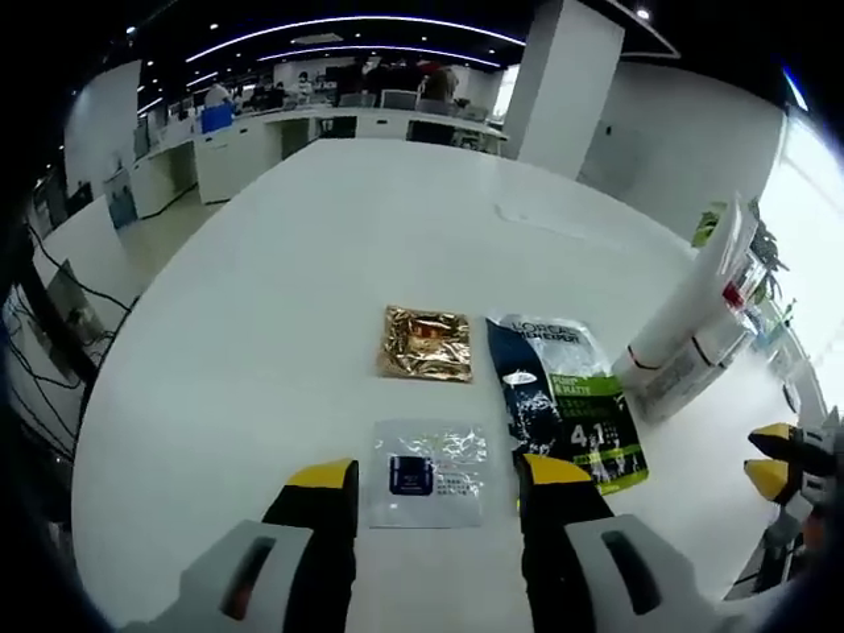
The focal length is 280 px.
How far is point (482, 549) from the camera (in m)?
0.113
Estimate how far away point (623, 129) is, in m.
1.917
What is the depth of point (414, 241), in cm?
29.4
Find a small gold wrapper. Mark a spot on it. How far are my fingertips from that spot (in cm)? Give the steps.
Where the fingertips would meet: pixel (428, 439), depth ≈ 12.4 cm
Small gold wrapper: pixel (426, 343), depth ≈ 19.9 cm
Forward = object depth − fingertip depth = 19.9 − 12.4 = 7.5 cm
Right of the fingertips ≈ -0.3 cm
Down from the fingertips ≈ -4.3 cm
Total distance = √(forward² + right² + down²) = √(7.5² + (-0.3)² + (-4.3)²) = 8.7 cm
